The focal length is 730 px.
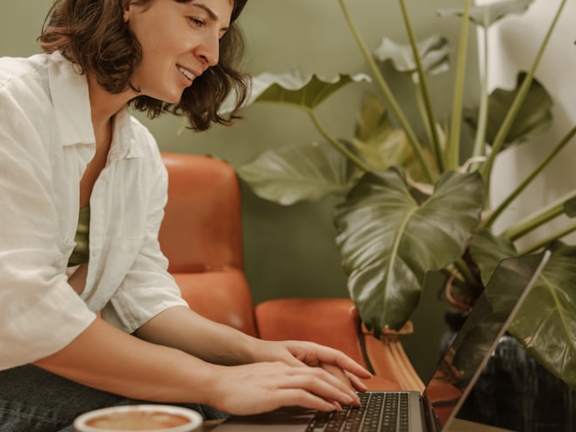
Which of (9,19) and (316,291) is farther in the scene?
(316,291)

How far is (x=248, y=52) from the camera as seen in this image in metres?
2.27

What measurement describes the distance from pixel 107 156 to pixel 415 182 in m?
1.05

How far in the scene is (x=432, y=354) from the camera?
2.54 meters

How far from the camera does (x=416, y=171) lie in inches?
92.8

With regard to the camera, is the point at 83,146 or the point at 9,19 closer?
the point at 83,146

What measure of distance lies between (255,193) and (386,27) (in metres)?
0.83

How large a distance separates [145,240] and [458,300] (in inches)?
40.5

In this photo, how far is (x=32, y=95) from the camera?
1007 mm

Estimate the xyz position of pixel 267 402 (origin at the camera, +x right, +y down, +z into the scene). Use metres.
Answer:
(-0.02, 0.21, 0.84)

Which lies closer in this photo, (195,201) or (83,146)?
(83,146)

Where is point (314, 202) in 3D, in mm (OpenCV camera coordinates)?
(84, -43, 2359)

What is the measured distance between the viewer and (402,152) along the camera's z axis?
2347 millimetres

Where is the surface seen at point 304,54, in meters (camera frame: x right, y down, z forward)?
(0.05, -0.53, 2.38)

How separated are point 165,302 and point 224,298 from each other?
0.54 metres

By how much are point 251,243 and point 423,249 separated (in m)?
0.79

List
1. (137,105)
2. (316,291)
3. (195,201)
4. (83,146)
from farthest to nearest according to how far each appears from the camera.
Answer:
(316,291) → (195,201) → (137,105) → (83,146)

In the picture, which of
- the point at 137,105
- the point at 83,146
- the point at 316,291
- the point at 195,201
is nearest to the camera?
the point at 83,146

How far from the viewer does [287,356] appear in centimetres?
106

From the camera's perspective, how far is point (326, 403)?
86 cm

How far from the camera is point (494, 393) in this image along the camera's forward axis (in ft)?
6.45

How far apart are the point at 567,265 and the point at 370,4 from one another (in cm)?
121

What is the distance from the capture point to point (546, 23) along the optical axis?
8.04 feet
